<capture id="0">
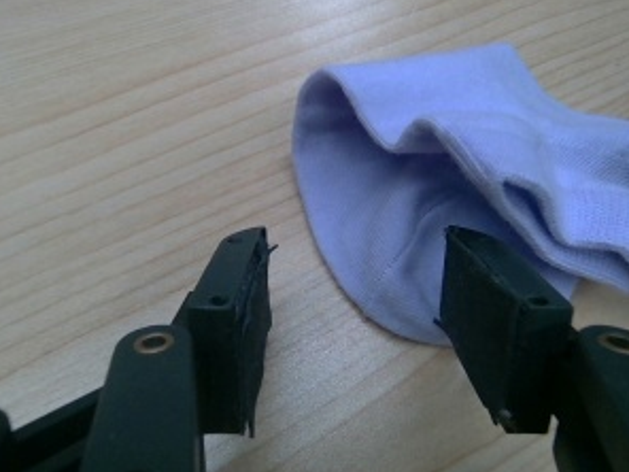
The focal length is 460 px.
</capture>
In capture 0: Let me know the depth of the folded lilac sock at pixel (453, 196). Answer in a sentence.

From where the picture was taken, the folded lilac sock at pixel (453, 196) is about 11.6 cm away.

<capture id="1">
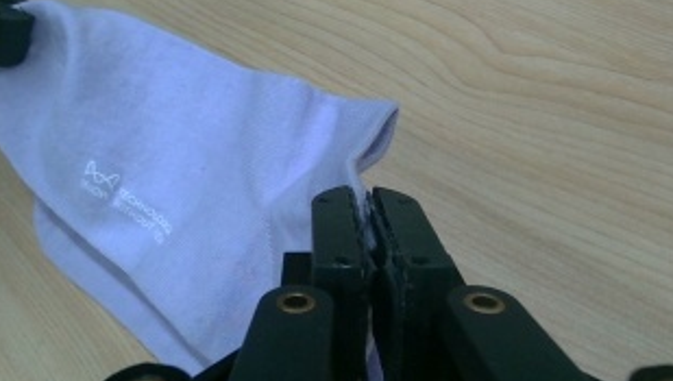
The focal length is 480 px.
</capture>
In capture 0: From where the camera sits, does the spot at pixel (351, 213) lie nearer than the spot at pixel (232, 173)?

Yep

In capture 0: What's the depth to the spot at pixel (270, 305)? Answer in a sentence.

The spot at pixel (270, 305) has a depth from the camera of 11.9 cm.

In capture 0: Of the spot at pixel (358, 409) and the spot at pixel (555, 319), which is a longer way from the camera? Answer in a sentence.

Between the spot at pixel (358, 409) and the spot at pixel (555, 319), the one lying at greater depth is the spot at pixel (358, 409).

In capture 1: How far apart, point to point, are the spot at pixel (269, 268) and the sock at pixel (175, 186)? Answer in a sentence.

The straight-line distance between the spot at pixel (269, 268) and the sock at pixel (175, 186) is 5.1 cm.

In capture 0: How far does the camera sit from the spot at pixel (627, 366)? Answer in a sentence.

The distance between the lens and the spot at pixel (627, 366) is 6.1 cm.

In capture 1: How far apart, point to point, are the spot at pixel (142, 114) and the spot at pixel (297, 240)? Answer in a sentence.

The Euclidean distance from the spot at pixel (142, 114) to the spot at pixel (297, 240) measures 8.4 cm.

